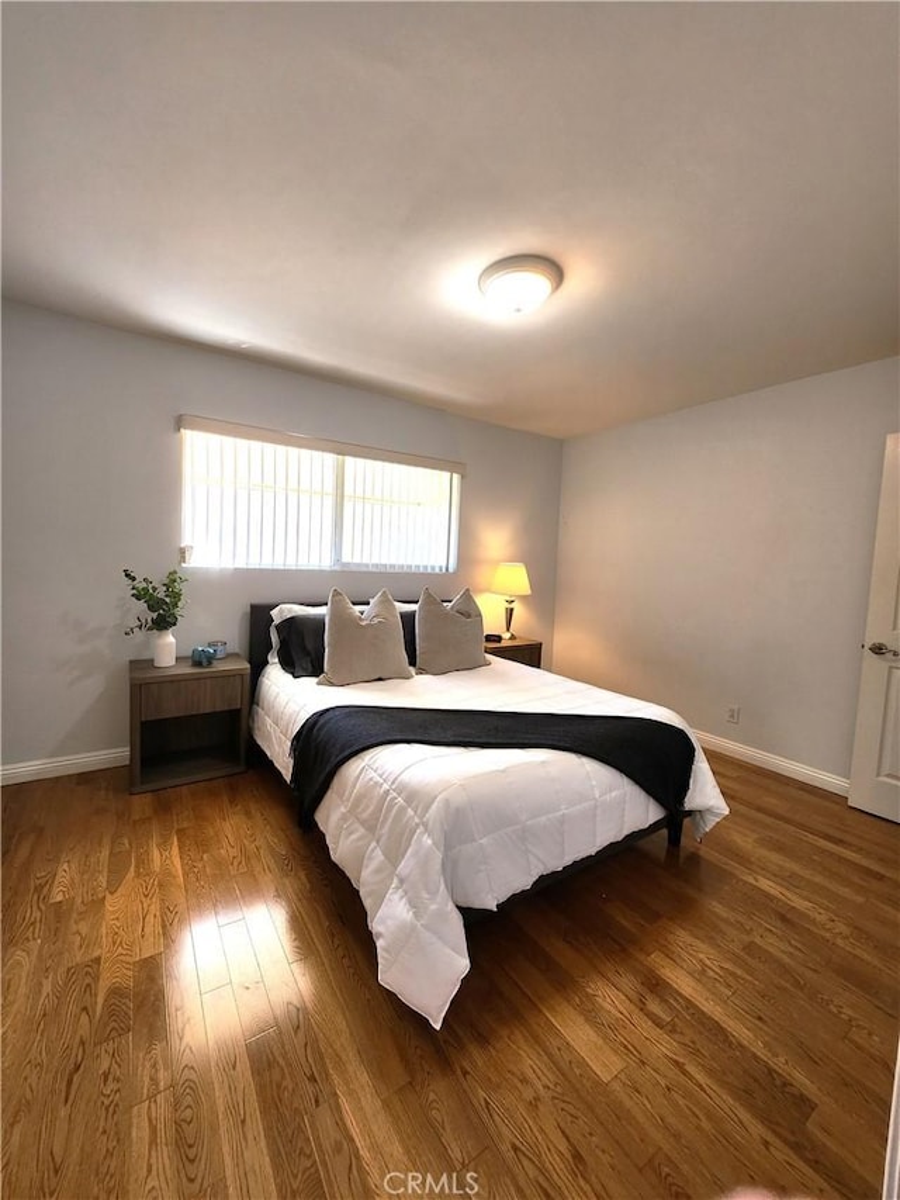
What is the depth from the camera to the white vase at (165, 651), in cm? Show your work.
Edges: (163, 630), (165, 668)
Real size across the line of sight ≈ 20.6 cm
Size in the image = √((165 − 163)² + (668 − 630)²) = 38 px
Focal length ≈ 480 px
Distance from the camera = focal length × real size / size in the image = 480 × 20.6 / 38 = 260.2 cm
